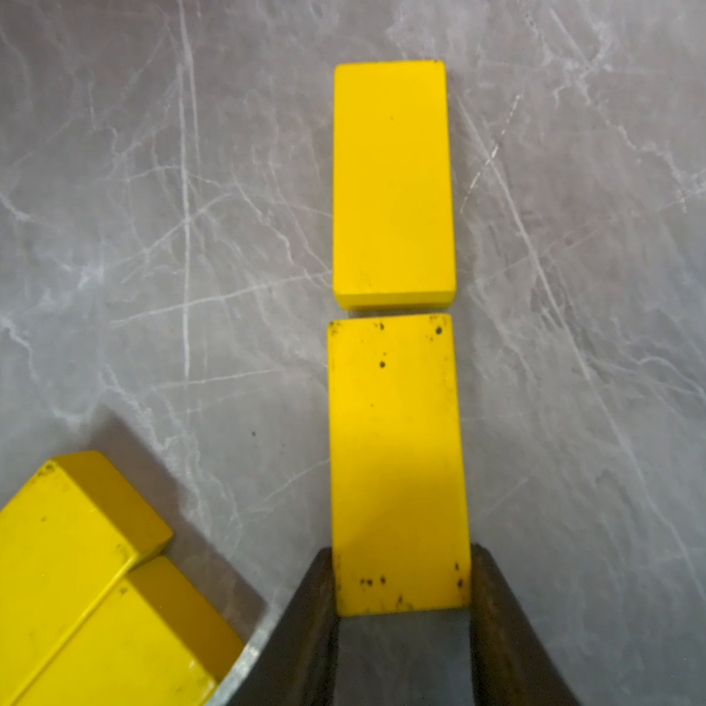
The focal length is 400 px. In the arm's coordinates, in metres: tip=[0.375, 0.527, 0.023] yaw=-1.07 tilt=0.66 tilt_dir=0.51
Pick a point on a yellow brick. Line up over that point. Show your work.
Yellow brick: at (78, 528)
Going straight down, the gripper lands at: (408, 571)
Gap right in the image ≈ -0.074 m
Gap up in the image ≈ 0.011 m
Image right, in the arm's axes = (cos(yaw), sin(yaw)) = (cos(-1.07), sin(-1.07)) = (0.480, -0.877)
Image up, in the arm's axes = (-sin(yaw), cos(yaw)) = (0.877, 0.480)
Move = gap right * image right + gap up * image up = -0.074 * (0.480, -0.877) + 0.011 * (0.877, 0.480) = (-0.026, 0.070) m
New position = tip + move = (0.375, 0.527) + (-0.026, 0.070) = (0.349, 0.597) m
Distance to move = sqrt((-0.026)^2 + 0.070^2) = 0.075 m
Lined up before the move (within 0.02 m)? 0.075 >= 0.02, so no
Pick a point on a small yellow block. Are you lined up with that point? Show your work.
Small yellow block: at (153, 650)
Going straight down, the gripper lands at: (408, 571)
Gap right in the image ≈ -0.055 m
Gap up in the image ≈ -0.012 m
Image right, in the arm's axes = (cos(yaw), sin(yaw)) = (cos(-1.07), sin(-1.07)) = (0.480, -0.877)
Image up, in the arm's axes = (-sin(yaw), cos(yaw)) = (0.877, 0.480)
Move = gap right * image right + gap up * image up = -0.055 * (0.480, -0.877) + (-0.012) * (0.877, 0.480) = (-0.037, 0.042) m
New position = tip + move = (0.375, 0.527) + (-0.037, 0.042) = (0.338, 0.569) m
Distance to move = sqrt((-0.037)^2 + 0.042^2) = 0.056 m
Lined up (within 0.02 m)? 0.056 >= 0.02, so no
